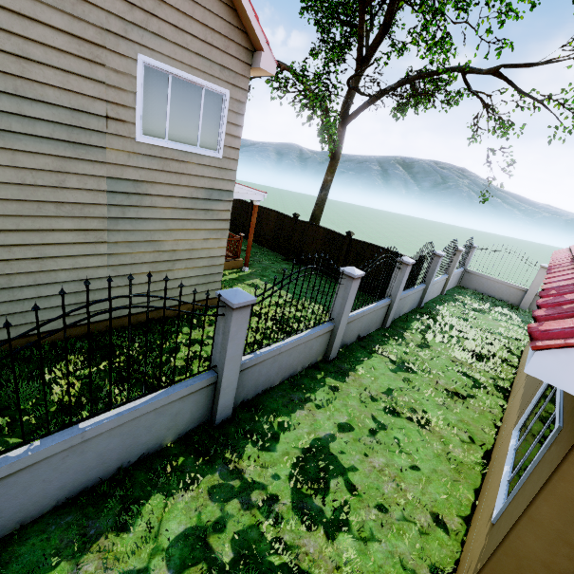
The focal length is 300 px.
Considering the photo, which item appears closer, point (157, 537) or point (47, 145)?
point (157, 537)

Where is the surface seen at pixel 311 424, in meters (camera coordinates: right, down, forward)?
(0.44, 2.50, 5.54)

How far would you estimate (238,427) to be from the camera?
5141mm

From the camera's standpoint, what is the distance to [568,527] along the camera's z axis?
249 cm

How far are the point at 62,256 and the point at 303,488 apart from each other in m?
5.71

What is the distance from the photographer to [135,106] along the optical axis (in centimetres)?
545

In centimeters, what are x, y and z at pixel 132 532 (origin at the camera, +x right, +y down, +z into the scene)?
(-178, 282, 347)

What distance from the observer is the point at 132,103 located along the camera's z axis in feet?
17.7

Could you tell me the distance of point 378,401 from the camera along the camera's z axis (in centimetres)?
652

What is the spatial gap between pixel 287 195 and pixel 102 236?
48252mm

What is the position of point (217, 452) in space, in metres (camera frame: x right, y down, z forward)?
(-1.06, 2.52, 4.64)

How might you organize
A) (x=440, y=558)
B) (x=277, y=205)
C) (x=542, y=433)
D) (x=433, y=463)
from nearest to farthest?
(x=542, y=433) < (x=440, y=558) < (x=433, y=463) < (x=277, y=205)

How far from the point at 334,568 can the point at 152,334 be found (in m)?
5.52

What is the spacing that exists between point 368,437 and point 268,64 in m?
8.06

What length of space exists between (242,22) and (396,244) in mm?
24357

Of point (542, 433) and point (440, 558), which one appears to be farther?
point (440, 558)

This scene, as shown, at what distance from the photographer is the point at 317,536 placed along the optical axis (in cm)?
383

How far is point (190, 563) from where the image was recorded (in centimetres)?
334

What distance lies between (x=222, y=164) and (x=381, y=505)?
731cm

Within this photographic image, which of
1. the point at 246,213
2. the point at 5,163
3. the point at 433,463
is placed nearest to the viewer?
the point at 5,163

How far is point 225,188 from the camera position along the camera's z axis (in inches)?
297

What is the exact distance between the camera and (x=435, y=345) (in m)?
9.60

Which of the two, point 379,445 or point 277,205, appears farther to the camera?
point 277,205
